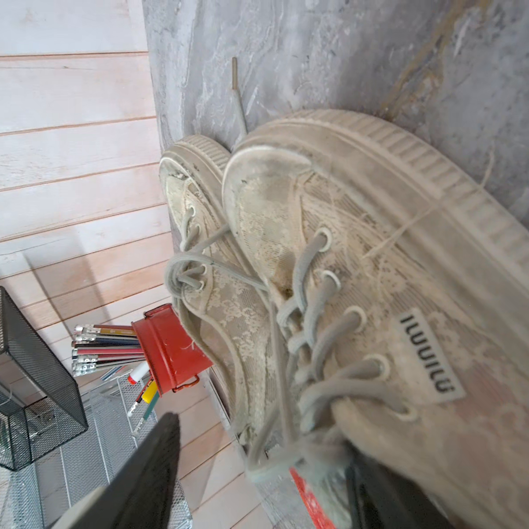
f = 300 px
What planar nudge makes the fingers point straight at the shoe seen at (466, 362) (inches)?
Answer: right by 2.3 in, then up by 1.0 in
